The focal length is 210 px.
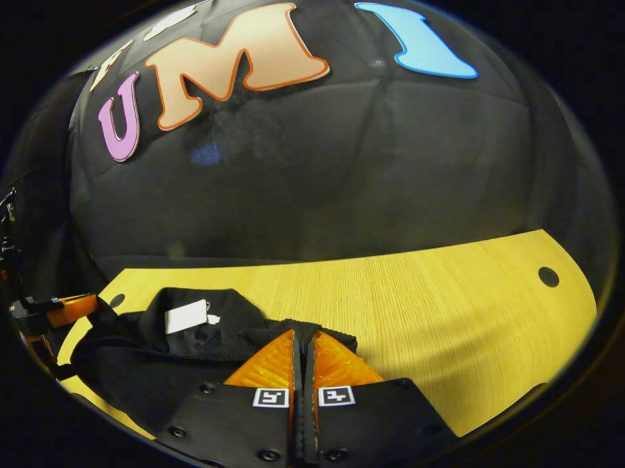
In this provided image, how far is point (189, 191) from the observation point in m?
0.40

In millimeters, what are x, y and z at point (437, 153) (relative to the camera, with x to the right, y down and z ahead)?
(196, -147, 273)

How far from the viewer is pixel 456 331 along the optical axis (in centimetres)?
16.0

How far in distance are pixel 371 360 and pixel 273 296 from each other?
0.15m

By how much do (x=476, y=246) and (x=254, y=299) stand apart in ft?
1.17

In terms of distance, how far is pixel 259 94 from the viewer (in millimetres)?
280

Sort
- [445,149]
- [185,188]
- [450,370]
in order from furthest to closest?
[185,188] > [445,149] > [450,370]

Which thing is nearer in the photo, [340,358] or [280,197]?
[340,358]

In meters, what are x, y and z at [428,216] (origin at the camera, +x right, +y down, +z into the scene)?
(0.193, -0.037, 0.320)

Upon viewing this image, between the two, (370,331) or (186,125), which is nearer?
(370,331)

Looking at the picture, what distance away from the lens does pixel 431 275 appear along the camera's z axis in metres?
0.24

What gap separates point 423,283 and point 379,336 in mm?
99

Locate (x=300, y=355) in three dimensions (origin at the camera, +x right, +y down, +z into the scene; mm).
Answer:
(-6, 75, 100)

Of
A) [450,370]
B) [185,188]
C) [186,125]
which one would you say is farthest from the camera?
[185,188]

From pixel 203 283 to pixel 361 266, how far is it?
25.4 cm

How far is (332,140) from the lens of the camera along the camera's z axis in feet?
1.01

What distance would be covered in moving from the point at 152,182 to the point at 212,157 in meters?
0.19

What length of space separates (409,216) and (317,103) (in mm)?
254

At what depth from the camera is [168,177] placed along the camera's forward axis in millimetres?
381

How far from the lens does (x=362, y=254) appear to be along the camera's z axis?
381 millimetres

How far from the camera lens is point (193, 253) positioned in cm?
49.1

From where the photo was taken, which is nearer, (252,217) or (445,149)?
(445,149)

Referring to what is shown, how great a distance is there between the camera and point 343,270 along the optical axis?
0.947ft
